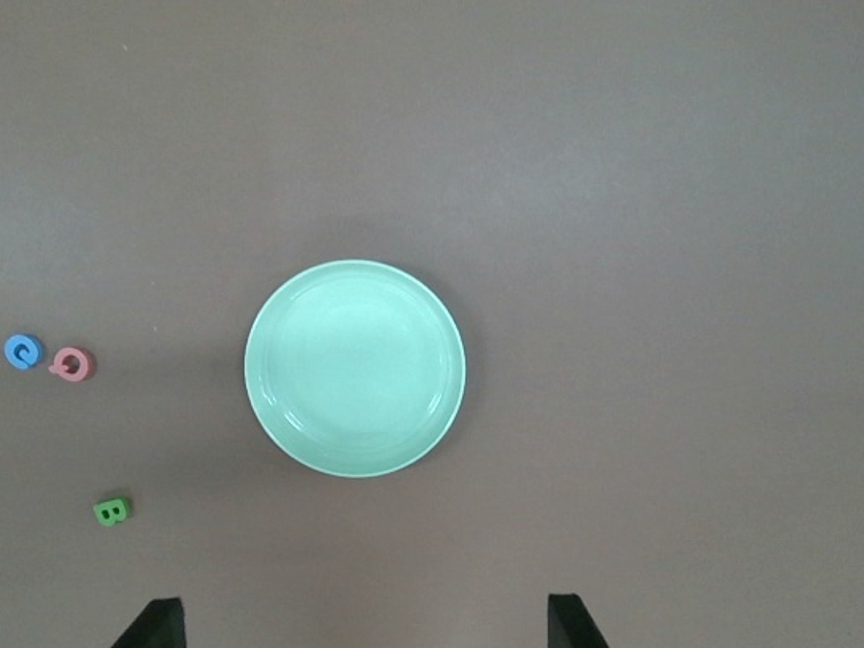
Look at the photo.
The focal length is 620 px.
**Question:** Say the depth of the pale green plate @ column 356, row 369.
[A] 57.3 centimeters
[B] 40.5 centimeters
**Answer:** A

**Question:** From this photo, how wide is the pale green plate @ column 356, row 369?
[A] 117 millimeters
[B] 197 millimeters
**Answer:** B

